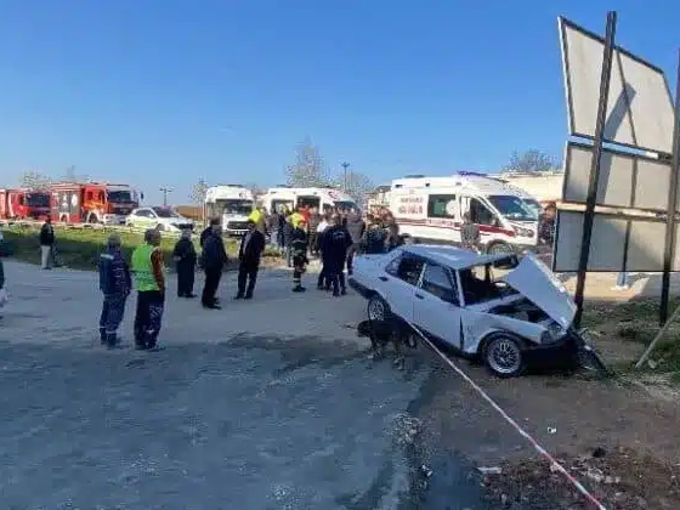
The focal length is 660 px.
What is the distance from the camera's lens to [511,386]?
23.7 feet

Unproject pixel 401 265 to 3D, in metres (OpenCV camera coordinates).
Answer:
(0.89, 0.15, 9.45)

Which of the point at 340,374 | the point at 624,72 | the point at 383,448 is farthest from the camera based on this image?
the point at 624,72

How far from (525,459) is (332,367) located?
10.9ft

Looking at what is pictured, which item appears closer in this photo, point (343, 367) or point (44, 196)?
point (343, 367)

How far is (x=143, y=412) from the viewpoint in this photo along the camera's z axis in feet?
20.3

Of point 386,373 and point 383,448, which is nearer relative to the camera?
point 383,448

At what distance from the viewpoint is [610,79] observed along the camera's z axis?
871cm

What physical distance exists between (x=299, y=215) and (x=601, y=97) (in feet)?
36.7

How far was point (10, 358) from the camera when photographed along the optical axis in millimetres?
8276

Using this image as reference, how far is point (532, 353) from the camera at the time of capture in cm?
731

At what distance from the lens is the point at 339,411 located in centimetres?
631

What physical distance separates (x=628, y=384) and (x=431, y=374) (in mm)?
2227

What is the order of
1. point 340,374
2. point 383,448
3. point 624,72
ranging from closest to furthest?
point 383,448 → point 340,374 → point 624,72

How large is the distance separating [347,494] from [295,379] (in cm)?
302

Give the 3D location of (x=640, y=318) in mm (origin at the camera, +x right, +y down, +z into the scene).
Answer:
(5258, 1117, 11233)

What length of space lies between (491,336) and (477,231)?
32.3ft

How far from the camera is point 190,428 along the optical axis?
5.75 m

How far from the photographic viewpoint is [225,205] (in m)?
29.9

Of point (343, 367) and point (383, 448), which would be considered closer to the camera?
point (383, 448)

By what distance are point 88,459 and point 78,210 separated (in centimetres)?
3836

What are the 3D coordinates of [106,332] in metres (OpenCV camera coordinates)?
(-3.13, 1.04, 8.99)

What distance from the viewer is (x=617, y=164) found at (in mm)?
9129
